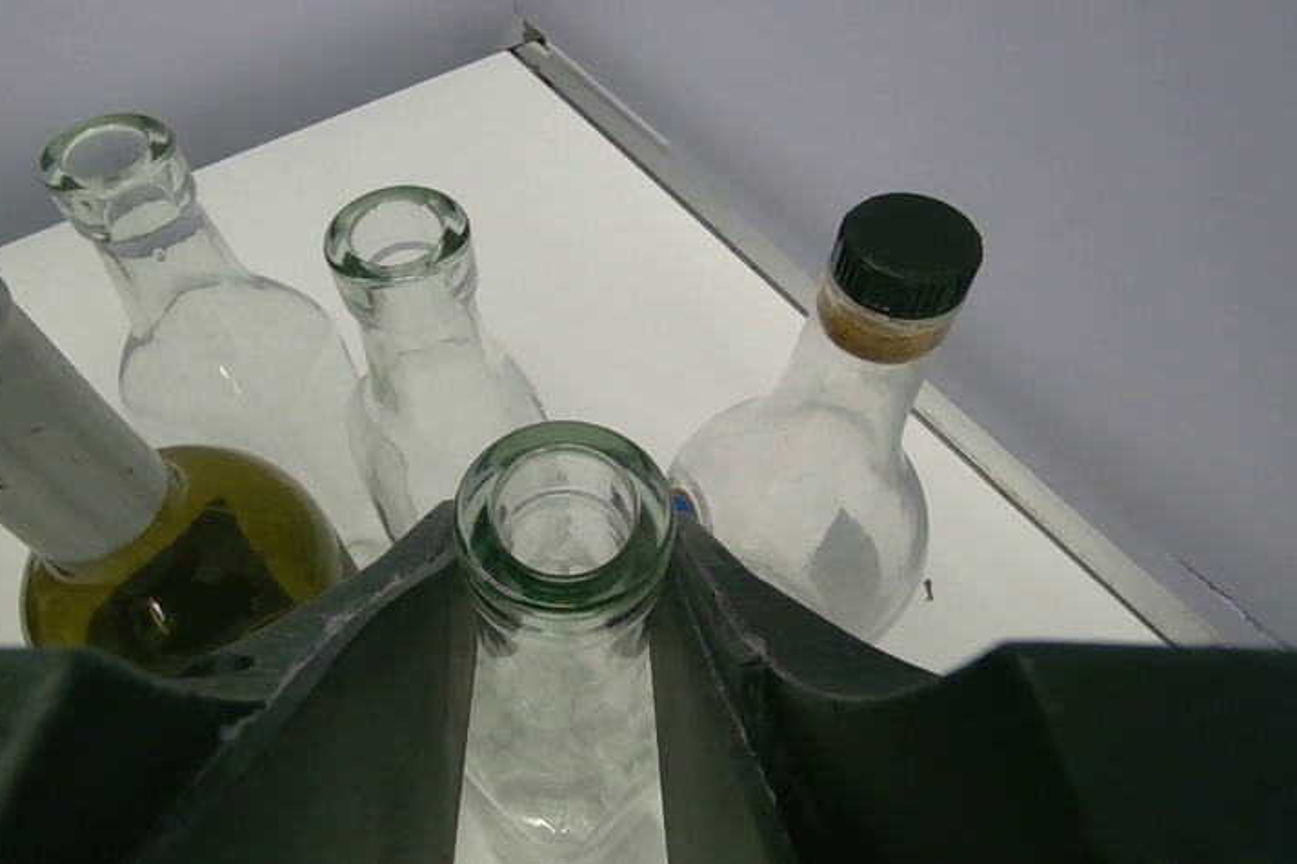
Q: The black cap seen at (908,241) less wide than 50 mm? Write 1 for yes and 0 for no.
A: 1
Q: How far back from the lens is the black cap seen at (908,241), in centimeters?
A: 15.6 cm or so.
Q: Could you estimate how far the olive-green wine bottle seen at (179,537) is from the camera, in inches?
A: 6.6 in from the camera.
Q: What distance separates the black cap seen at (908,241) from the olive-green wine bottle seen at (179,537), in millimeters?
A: I'd say 163 mm.
